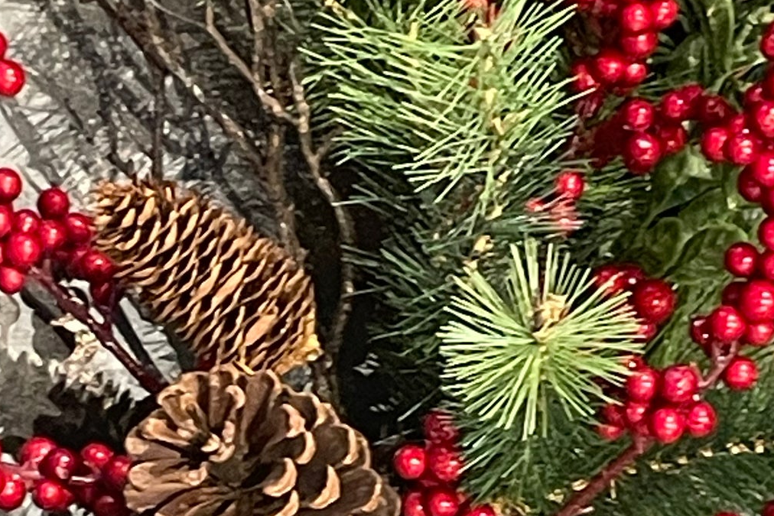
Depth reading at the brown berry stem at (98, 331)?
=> 68.5 cm
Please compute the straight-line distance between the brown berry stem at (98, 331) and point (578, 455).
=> 14.8 cm
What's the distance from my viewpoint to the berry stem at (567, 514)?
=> 63.5 cm
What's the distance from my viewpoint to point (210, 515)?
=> 61.9 cm
